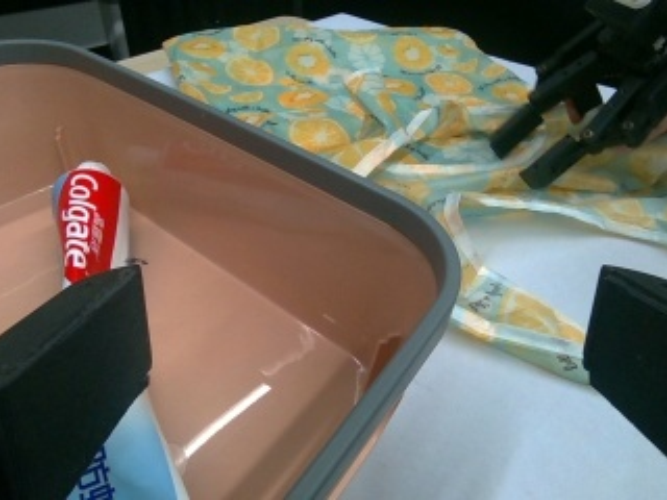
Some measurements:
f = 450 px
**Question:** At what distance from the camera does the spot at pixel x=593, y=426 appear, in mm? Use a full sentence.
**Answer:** In camera coordinates, the spot at pixel x=593, y=426 has a depth of 200 mm.

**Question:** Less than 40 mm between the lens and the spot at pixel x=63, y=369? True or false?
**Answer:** False.

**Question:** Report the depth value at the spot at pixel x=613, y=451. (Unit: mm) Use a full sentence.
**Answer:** The camera sees the spot at pixel x=613, y=451 at a depth of 193 mm.

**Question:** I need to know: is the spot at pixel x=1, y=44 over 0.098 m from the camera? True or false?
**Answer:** True.

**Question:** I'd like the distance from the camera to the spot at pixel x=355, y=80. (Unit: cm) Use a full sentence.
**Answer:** In camera coordinates, the spot at pixel x=355, y=80 has a depth of 43 cm.

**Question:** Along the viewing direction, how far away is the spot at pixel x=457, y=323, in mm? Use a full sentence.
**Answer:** The estimated depth of the spot at pixel x=457, y=323 from the camera is 230 mm.

